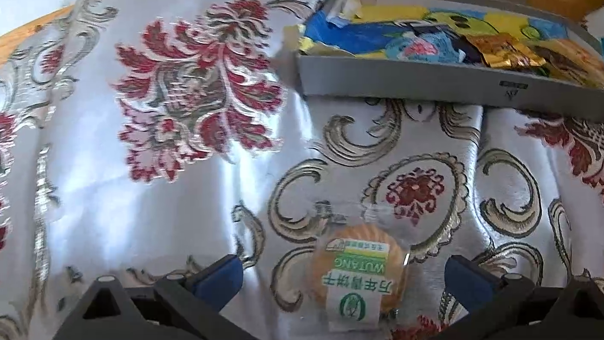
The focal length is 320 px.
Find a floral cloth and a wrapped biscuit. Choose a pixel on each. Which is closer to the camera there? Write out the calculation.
Floral cloth: pixel (171, 183), depth ≈ 17.8 cm
Wrapped biscuit: pixel (359, 279), depth ≈ 14.5 cm
Comparison: 14.5 < 17.8
Closer: wrapped biscuit
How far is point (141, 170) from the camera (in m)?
0.174
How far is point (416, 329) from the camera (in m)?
0.153
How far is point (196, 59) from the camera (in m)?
0.225
